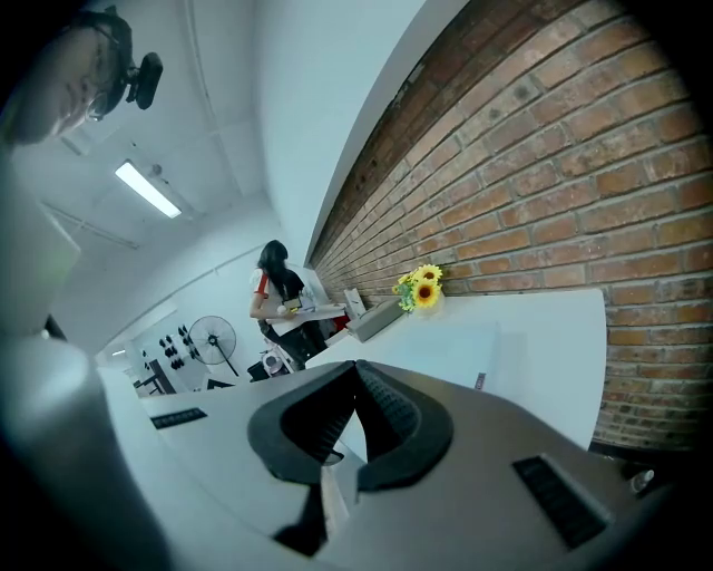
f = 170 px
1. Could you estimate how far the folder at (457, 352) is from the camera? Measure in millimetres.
335 mm
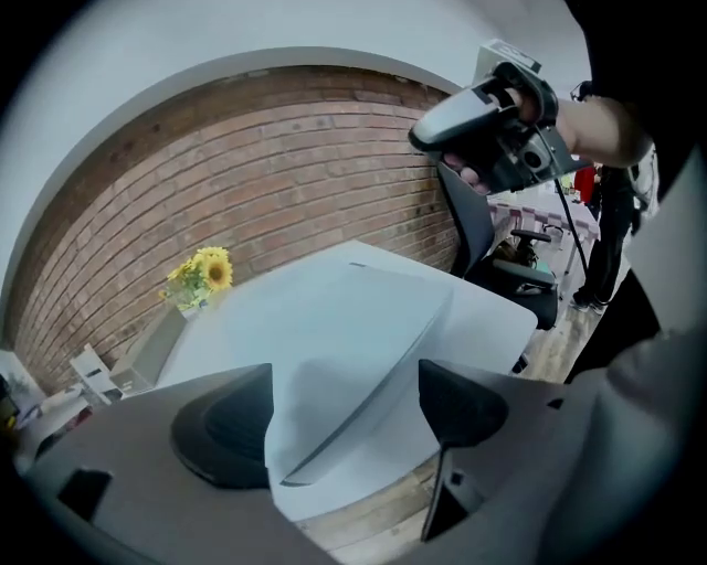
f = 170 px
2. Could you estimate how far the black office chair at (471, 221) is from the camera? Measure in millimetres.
652 mm
